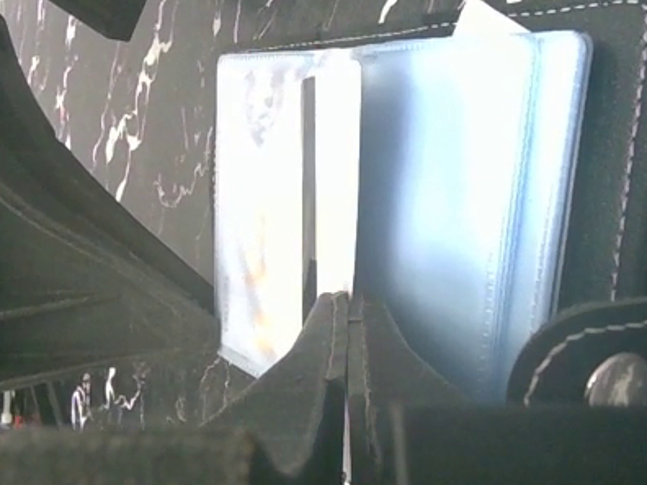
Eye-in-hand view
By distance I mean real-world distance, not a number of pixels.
The straight-line distance between pixel (x=31, y=2) and pixel (x=335, y=188) is 43.6 cm.
The straight-line distance between pixel (x=420, y=284) and pixel (x=472, y=57) is 4.7 cm.
The straight-line distance between pixel (x=528, y=98) and pixel (x=33, y=324) is 15.6 cm.
Along the camera's viewing axis, pixel (x=31, y=2) is 51.4 cm out.
The distance from the camera to pixel (x=420, y=284) is 14.7 cm.
Between pixel (x=33, y=324) and pixel (x=528, y=98), the lens is nearest to pixel (x=528, y=98).
The estimated depth of pixel (x=448, y=164) from the camera is 14.0 cm.
